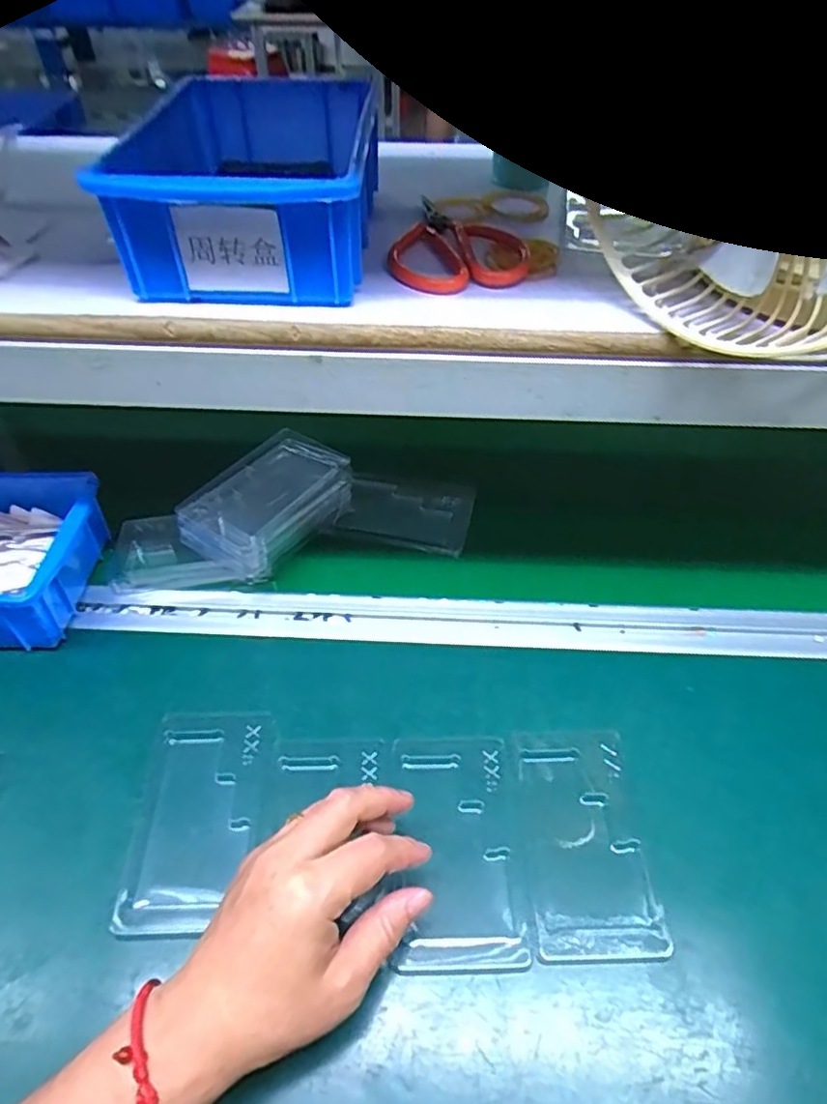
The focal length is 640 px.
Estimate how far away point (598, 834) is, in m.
0.38
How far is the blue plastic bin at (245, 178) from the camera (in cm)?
38.2
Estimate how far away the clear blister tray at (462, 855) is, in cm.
37.9
